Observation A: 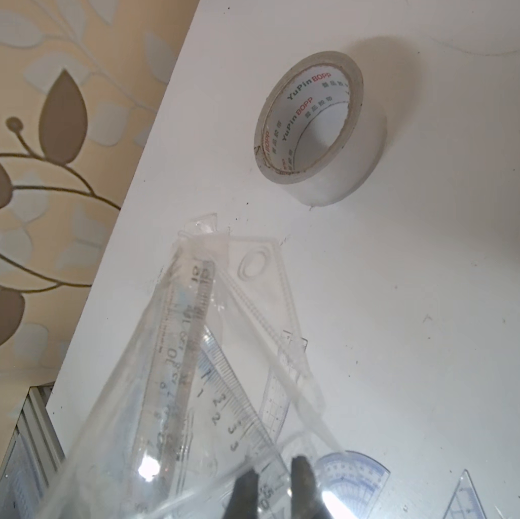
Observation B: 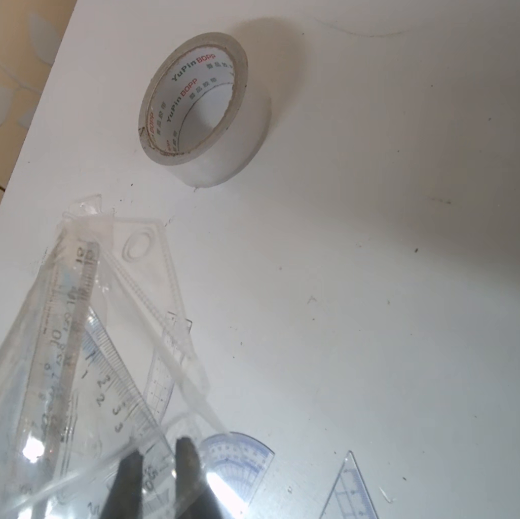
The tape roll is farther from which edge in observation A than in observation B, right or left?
Left.
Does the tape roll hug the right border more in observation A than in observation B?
Yes.
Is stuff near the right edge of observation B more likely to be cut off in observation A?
Yes.
